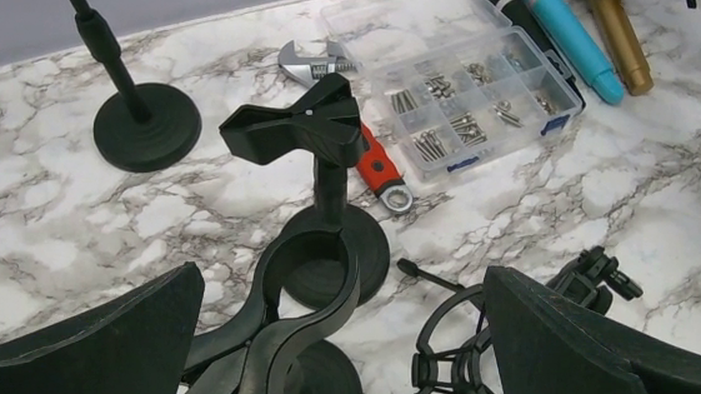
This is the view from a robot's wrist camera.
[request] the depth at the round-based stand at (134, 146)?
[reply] 499 mm
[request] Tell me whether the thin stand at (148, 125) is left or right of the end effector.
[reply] left
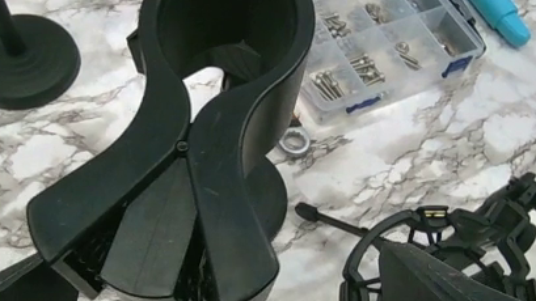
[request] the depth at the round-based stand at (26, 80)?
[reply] 481 mm
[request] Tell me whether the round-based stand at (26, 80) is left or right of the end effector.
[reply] left
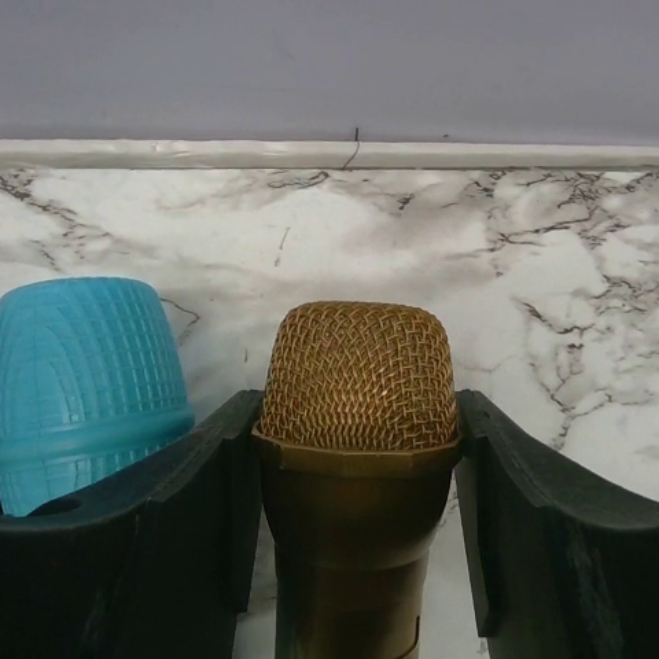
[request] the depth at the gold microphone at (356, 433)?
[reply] 105 mm
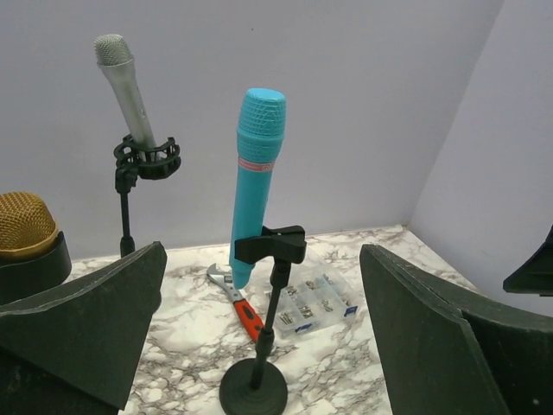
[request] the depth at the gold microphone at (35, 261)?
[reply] 268 mm
